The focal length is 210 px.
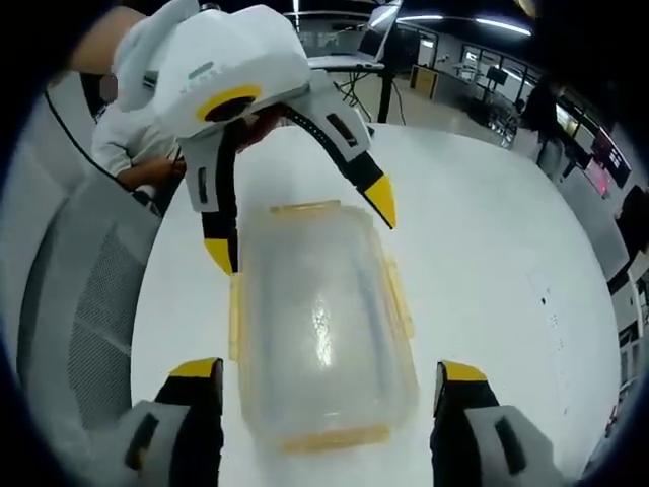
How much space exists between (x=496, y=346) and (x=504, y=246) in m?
0.168

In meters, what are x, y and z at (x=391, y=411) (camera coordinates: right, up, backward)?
(0.056, -0.131, -0.142)

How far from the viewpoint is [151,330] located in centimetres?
18.6

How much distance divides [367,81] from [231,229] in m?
3.731

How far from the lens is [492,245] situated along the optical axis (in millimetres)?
254

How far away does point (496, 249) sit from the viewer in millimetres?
249

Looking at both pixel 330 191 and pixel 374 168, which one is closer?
pixel 374 168

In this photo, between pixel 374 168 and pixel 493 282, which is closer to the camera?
pixel 374 168

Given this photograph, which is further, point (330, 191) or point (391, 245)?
point (330, 191)

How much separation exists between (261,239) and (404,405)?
0.774 feet

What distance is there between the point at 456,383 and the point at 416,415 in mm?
125

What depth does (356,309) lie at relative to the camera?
20.0cm

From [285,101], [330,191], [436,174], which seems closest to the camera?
[285,101]

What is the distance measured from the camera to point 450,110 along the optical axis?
2639 millimetres

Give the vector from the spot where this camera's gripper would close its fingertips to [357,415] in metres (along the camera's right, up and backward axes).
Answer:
(0.015, -0.073, -0.011)

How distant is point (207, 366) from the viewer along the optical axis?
8.5cm

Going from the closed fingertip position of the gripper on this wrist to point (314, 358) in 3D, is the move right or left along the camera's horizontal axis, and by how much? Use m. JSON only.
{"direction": "left", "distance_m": 0.020}

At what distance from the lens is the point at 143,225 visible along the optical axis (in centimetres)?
25.8

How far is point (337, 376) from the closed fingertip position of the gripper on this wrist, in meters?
0.052

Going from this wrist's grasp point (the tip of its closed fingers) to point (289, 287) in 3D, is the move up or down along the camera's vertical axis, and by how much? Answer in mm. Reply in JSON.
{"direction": "up", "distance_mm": 25}

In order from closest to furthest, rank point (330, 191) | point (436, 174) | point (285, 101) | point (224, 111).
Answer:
point (224, 111), point (285, 101), point (330, 191), point (436, 174)

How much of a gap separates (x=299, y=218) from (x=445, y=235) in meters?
0.199

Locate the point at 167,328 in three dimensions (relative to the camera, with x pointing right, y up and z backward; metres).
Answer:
(-0.185, -0.082, -0.190)

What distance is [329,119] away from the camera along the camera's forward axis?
11.2cm

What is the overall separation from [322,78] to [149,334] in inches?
12.04

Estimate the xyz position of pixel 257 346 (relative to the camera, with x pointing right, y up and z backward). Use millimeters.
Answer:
(-64, -83, -181)

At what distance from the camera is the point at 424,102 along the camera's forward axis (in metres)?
2.624
